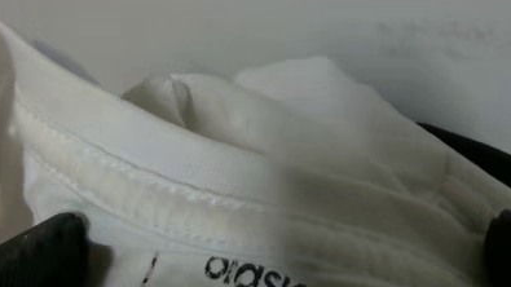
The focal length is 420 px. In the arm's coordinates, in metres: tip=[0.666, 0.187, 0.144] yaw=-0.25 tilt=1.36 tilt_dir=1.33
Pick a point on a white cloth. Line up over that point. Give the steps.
White cloth: at (258, 186)
Going straight down, the gripper lands at: (284, 234)
Gap right in the image ≈ -0.006 m
Gap up in the image ≈ 0.007 m
Image right, in the arm's axes = (cos(yaw), sin(yaw)) = (cos(-0.25), sin(-0.25)) = (0.969, -0.247)
Image up, in the arm's axes = (-sin(yaw), cos(yaw)) = (0.247, 0.969)
Move = gap right × image right + gap up × image up = -0.006 × (0.969, -0.247) + 0.007 × (0.247, 0.969) = (-0.004, 0.008) m
Target = tip + move = (0.666, 0.187) + (-0.004, 0.008) = (0.662, 0.195) m
Length of the move = √((-0.004)² + 0.008²) = 0.009 m
Already lined up (within 0.02 m)? 0.009 < 0.02, so yes
